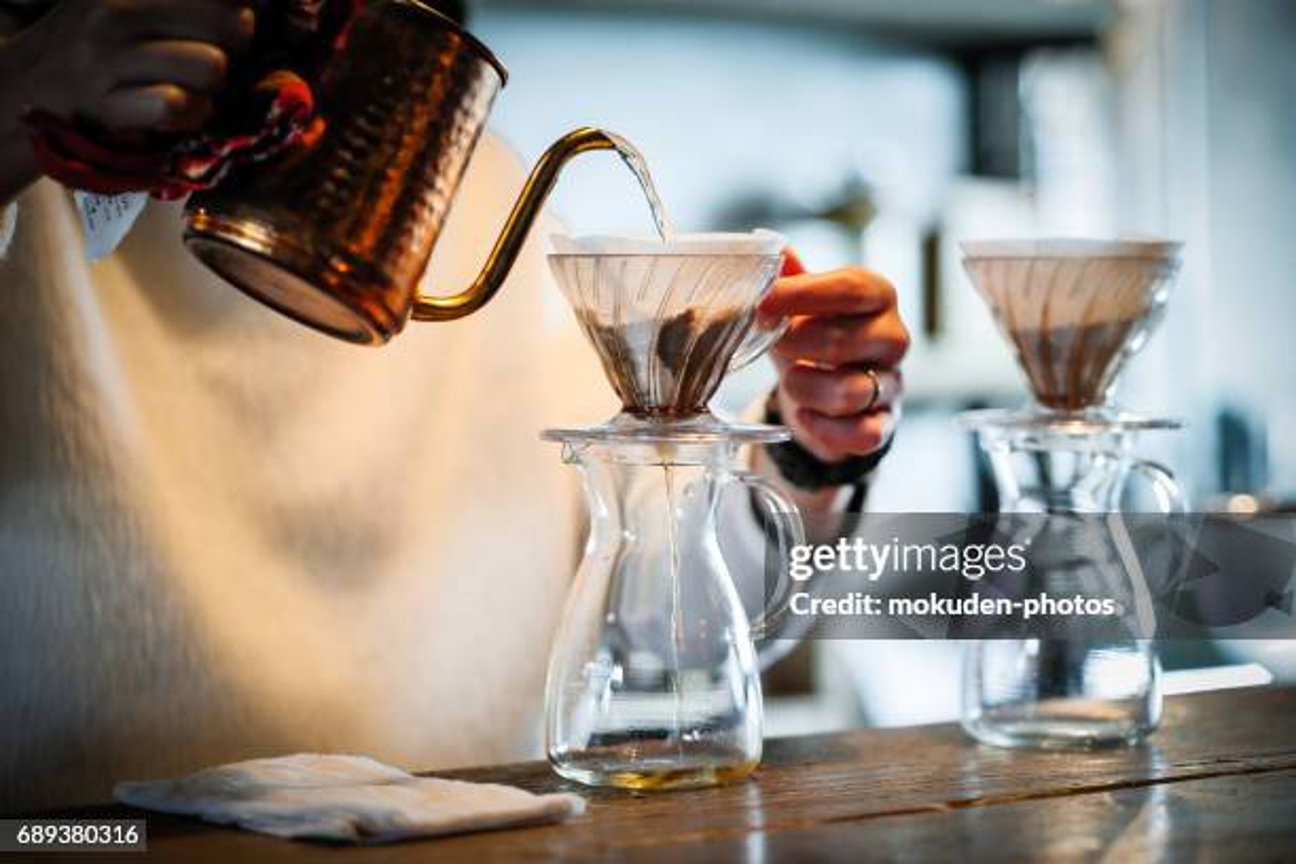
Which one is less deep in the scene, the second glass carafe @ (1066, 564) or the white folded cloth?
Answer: the white folded cloth
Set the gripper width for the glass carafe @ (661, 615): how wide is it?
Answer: 0.11 m
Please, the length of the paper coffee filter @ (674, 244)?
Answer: 0.11 m
